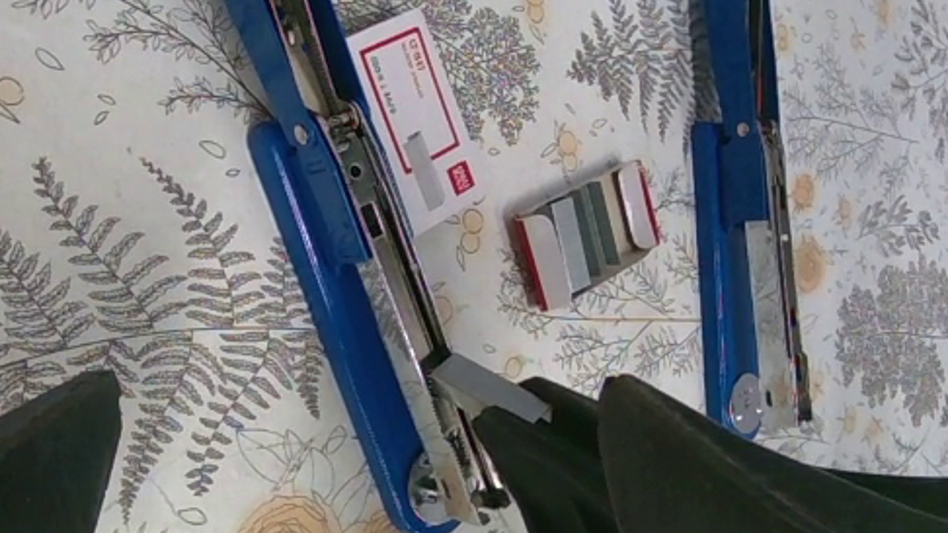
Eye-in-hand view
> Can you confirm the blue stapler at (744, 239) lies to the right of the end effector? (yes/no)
Yes
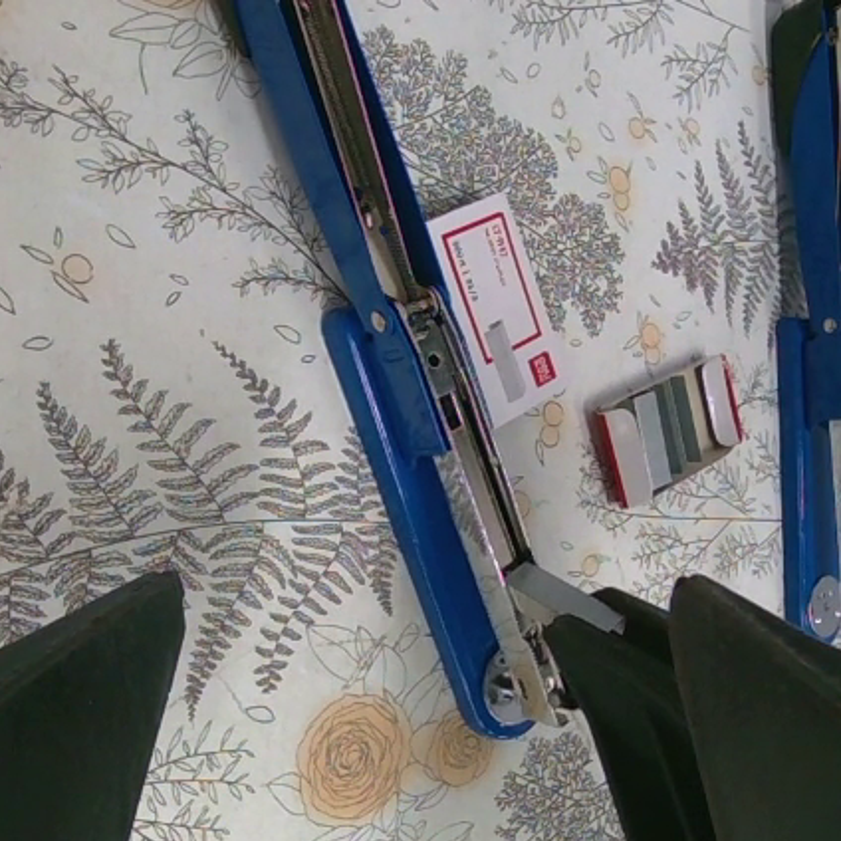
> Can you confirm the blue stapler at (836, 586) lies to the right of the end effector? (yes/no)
Yes
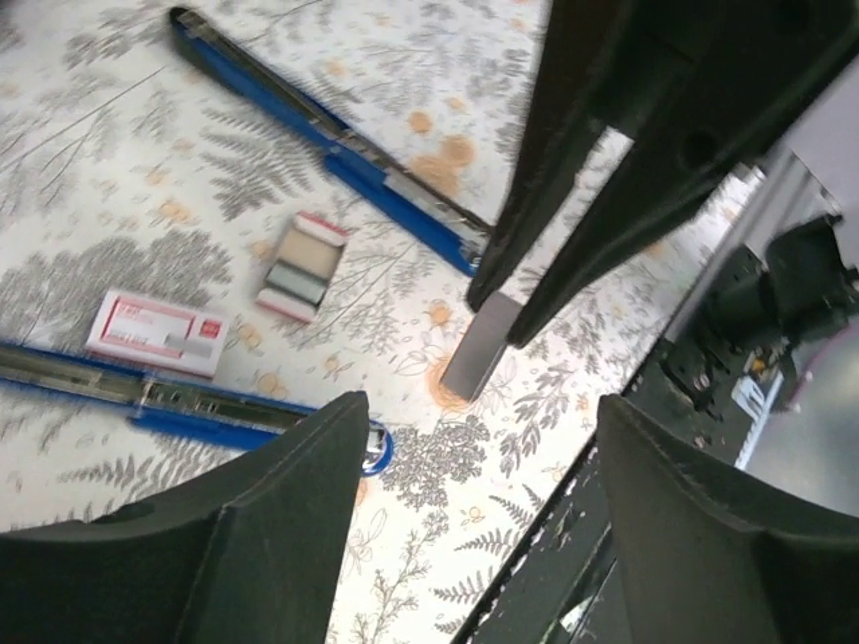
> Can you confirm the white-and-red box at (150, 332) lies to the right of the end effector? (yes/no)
No
